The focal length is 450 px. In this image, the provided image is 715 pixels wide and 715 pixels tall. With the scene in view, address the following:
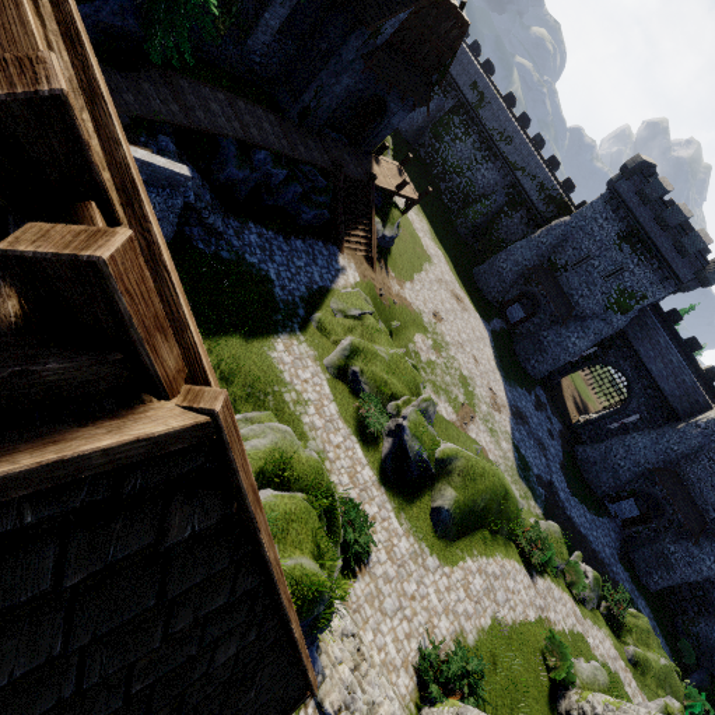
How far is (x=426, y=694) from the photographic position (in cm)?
1360

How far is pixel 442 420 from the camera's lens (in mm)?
27096

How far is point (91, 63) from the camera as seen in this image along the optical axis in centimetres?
187

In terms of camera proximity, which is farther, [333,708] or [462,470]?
[462,470]

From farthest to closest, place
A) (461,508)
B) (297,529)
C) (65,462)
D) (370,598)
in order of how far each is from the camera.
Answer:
1. (461,508)
2. (370,598)
3. (297,529)
4. (65,462)

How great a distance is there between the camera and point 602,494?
3956 cm

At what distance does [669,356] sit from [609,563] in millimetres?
17758

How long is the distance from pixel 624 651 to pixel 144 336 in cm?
3328

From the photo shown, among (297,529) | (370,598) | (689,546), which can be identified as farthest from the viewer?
(689,546)

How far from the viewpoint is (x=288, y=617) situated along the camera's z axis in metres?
2.97

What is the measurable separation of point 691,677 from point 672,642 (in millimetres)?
2229

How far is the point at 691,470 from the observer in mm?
35516

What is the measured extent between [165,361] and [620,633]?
3318 cm

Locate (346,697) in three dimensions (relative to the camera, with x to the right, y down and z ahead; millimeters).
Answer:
(-225, 7567, 10654)

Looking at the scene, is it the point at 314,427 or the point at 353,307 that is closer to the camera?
the point at 314,427

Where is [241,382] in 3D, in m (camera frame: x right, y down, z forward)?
(-4.00, 0.82, 15.80)

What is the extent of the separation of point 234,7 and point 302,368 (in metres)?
16.1

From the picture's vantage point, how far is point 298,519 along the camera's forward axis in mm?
10201

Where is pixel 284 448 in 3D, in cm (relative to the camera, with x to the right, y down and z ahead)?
(-193, 240, 1233)

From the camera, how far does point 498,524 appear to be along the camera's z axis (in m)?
20.9

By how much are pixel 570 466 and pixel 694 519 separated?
9643 mm

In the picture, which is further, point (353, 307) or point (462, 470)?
point (353, 307)

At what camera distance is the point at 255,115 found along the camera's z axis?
20.6 m
